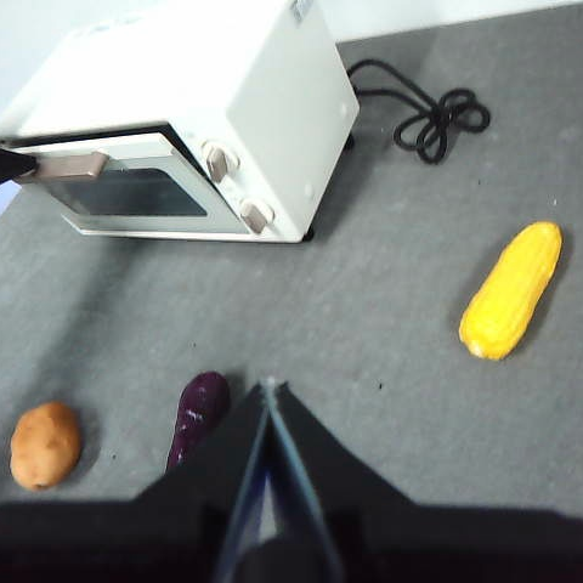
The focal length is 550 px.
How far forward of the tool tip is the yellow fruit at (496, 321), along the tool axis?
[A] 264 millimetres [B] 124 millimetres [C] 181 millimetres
[A]
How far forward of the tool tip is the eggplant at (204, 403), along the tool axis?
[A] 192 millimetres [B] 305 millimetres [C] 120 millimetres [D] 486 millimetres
[B]
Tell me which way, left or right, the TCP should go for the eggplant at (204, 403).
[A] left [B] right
[A]
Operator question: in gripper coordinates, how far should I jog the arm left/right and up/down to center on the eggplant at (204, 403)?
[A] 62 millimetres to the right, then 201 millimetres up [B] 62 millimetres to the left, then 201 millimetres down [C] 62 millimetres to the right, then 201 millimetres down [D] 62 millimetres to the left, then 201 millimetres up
[B]
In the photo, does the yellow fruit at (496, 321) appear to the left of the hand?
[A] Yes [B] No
[B]
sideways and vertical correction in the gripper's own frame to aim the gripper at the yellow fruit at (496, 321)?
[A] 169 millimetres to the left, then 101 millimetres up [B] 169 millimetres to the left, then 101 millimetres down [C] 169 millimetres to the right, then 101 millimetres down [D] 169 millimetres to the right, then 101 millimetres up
[C]
